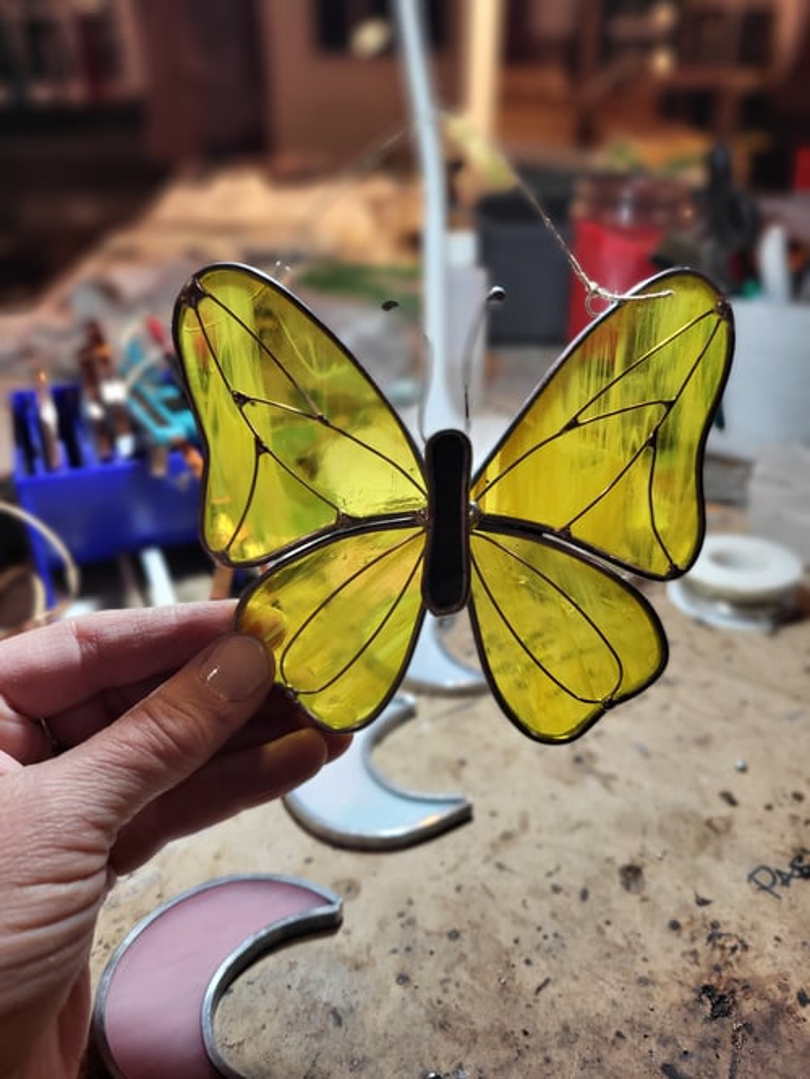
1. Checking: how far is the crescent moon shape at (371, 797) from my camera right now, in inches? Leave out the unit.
22.0
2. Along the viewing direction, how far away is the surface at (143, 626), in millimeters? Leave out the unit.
479
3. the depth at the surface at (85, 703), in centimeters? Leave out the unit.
49.2
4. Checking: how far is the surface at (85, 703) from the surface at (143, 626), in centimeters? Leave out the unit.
4.3
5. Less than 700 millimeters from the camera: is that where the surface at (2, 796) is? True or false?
True
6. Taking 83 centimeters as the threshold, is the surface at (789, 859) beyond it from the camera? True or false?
False
